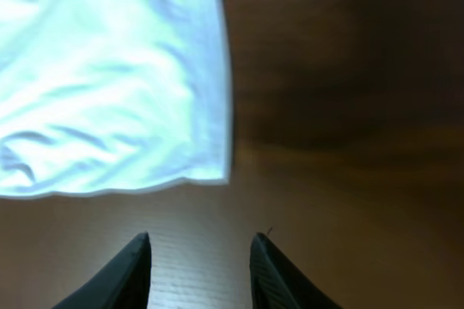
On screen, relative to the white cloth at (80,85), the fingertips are lower.
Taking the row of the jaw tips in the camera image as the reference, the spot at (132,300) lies below it.
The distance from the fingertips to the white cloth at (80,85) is 0.16 metres.
